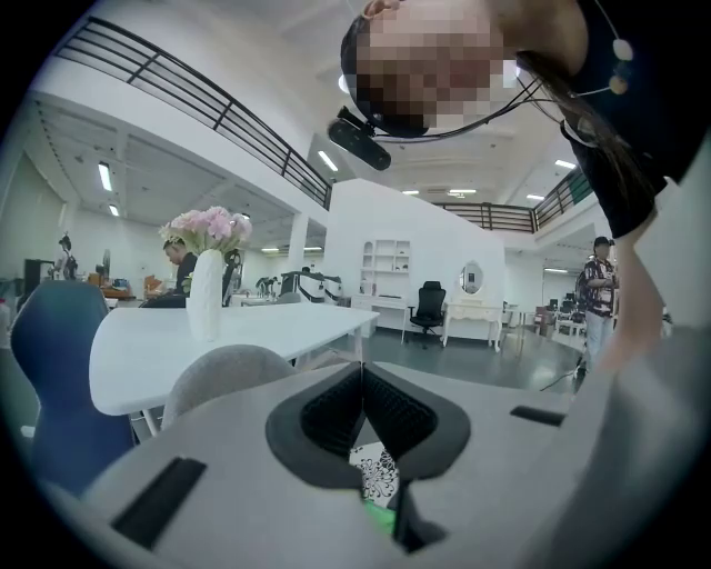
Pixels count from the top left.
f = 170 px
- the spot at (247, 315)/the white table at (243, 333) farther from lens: the spot at (247, 315)
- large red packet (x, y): not in the image
